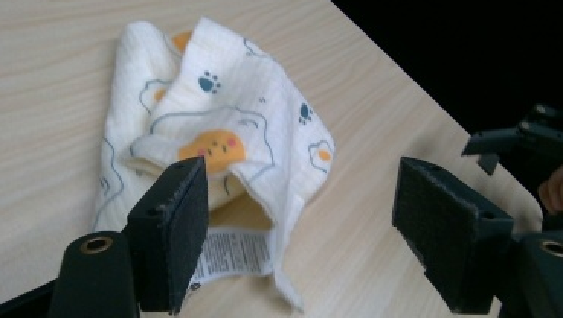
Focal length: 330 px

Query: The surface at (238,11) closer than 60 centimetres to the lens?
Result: Yes.
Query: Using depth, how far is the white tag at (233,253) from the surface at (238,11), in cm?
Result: Roughly 25.4 centimetres.
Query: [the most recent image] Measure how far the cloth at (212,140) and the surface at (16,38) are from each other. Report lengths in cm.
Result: Roughly 15.5 centimetres.
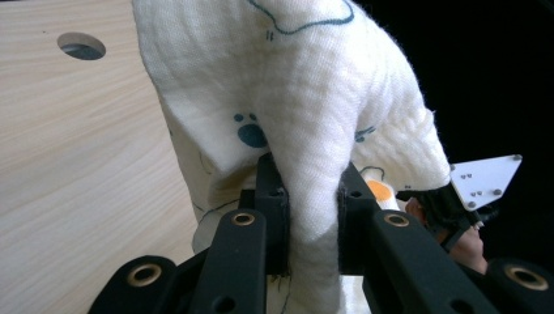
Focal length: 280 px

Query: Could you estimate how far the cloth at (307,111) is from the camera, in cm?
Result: Roughly 8.1 centimetres.
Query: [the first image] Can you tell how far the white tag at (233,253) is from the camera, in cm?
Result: Roughly 17.7 centimetres.
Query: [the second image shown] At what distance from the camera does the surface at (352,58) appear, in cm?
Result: Roughly 7.9 centimetres.
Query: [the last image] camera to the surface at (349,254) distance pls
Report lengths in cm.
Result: Roughly 8.2 centimetres.
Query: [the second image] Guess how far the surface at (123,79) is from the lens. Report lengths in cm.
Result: Roughly 35.7 centimetres.
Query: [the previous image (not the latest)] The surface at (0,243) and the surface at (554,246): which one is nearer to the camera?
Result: The surface at (554,246).
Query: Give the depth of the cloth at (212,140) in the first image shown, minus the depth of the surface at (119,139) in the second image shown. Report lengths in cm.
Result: -13.7 centimetres.
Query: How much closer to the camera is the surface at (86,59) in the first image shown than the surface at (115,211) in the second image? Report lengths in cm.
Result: 4.5 centimetres.
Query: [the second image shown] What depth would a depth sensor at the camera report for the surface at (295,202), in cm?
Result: Roughly 8.4 centimetres.
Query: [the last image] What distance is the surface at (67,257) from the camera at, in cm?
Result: Roughly 23.0 centimetres.
